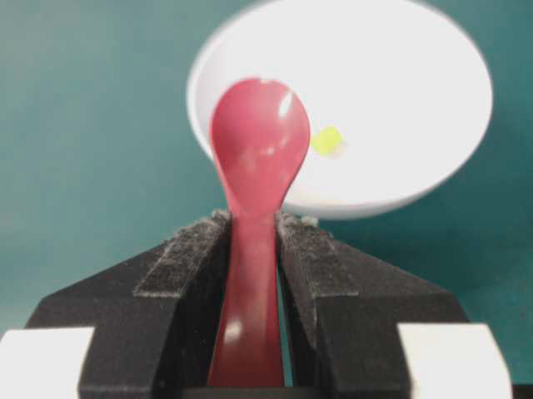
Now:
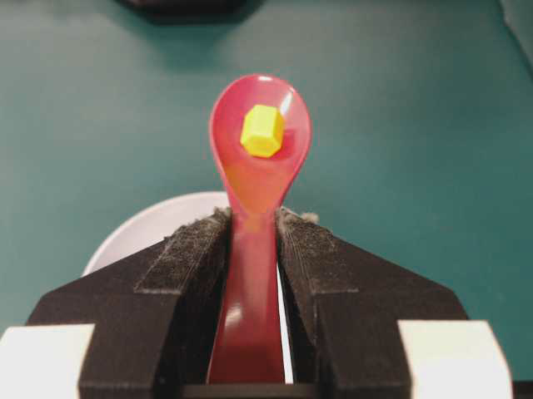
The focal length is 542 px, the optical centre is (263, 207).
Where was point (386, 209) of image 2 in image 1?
[507, 24]
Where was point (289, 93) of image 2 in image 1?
moved
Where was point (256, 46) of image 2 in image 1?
out of view
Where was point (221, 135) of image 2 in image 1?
moved
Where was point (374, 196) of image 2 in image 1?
[493, 12]
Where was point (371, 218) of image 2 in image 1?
[490, 33]
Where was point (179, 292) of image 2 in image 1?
on the gripper
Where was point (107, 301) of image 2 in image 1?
on the gripper
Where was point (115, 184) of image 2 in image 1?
[209, 13]
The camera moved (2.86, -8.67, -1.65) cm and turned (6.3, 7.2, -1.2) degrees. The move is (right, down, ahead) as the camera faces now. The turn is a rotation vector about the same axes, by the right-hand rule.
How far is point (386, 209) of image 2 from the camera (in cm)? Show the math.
Same point in image 1: (507, 24)
Lens distortion: small
With the camera's turn undone = (507, 24) rotated by (-6.3, -7.2, 1.2) degrees = (426, 99)
Disparity in y = 99 - 209 = -110 px
Pixels from centre = 99 - 207 = -108 px
Depth = (focal length * move down - pixels from centre * move ahead) / disparity = (542 * (-8.67) - (-108) * (-1.65)) / (-110) = (-4699.14 - 178.2) / (-110) = -4877.34 / (-110) = 44.3 cm
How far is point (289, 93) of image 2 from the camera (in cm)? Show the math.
Same point in image 1: it moved, so can't triangulate
Depth ~ 20.2 cm
